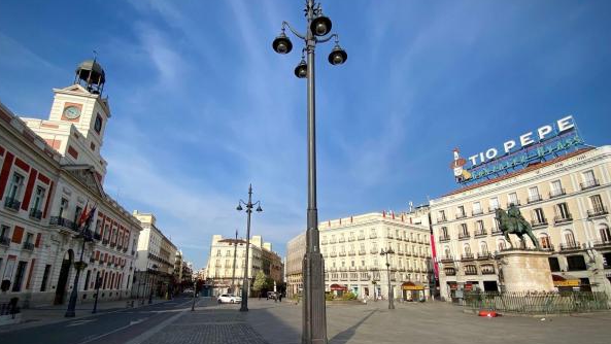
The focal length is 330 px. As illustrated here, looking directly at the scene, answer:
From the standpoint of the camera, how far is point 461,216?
50888 millimetres

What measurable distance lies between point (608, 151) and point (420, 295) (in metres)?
37.6

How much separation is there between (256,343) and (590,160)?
43851 millimetres

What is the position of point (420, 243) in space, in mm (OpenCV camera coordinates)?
(25080, 15614, 71389)

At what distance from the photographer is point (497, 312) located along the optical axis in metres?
18.8

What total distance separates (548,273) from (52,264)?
121 ft

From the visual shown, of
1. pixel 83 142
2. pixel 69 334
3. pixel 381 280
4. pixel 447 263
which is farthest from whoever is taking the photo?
pixel 381 280

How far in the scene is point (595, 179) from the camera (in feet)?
121

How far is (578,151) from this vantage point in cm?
4010

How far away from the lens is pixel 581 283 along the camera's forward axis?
36360 millimetres

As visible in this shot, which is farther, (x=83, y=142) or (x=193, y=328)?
(x=83, y=142)

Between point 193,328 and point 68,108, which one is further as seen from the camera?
point 68,108

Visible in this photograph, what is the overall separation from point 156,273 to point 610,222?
76137 millimetres

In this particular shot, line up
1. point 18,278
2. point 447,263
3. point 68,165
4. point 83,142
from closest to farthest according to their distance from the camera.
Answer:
point 18,278
point 68,165
point 83,142
point 447,263

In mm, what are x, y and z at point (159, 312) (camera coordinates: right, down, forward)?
(-12270, 11792, 26919)

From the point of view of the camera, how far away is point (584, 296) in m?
20.2

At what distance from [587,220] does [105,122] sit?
60221mm

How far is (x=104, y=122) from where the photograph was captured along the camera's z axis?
42944mm

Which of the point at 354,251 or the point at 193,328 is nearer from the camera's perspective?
the point at 193,328

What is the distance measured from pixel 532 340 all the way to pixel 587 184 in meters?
37.6

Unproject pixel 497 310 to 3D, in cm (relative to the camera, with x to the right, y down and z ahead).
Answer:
(1104, 800, 1901)

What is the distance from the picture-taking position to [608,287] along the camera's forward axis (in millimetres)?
34386

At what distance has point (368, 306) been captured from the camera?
3625cm
